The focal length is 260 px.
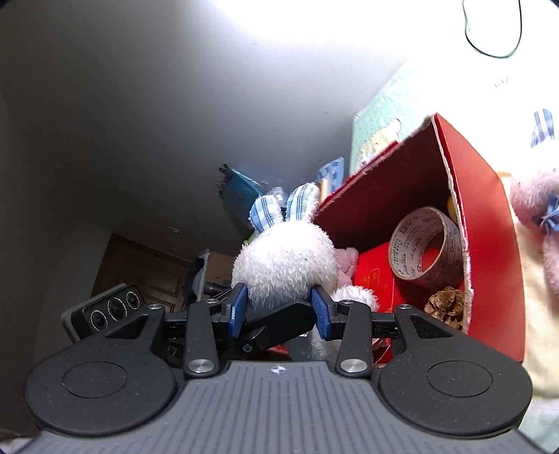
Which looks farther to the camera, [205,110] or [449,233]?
[205,110]

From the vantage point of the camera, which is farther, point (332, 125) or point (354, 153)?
point (332, 125)

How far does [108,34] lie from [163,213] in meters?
1.180

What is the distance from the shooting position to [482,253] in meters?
0.114

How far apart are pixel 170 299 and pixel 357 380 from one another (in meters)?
2.628

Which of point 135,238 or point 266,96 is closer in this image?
point 266,96

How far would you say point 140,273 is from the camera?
2308 mm

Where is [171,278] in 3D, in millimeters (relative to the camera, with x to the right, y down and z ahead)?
(-1077, 516, 2411)

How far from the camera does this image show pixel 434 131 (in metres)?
0.176

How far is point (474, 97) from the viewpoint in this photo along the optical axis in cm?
24.8

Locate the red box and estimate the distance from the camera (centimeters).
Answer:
(485, 215), 13.2 centimeters

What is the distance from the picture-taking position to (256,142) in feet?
2.644

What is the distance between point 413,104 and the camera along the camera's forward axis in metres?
0.389

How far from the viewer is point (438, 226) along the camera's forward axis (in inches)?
10.03

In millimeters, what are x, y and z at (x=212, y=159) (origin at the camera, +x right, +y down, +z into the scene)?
(-251, -254, 936)

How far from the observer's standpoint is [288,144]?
0.788 metres

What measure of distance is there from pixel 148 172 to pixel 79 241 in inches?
69.70

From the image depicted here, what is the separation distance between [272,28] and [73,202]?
2.233 meters
